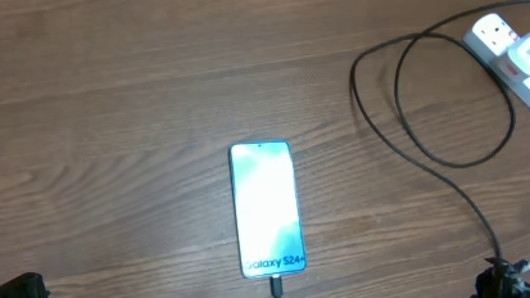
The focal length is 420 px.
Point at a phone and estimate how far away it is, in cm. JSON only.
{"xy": [267, 211], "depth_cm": 49.3}
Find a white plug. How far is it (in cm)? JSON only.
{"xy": [512, 55], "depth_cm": 56.7}
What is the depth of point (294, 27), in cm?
58.4
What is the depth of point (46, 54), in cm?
51.1
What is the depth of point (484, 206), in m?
0.55
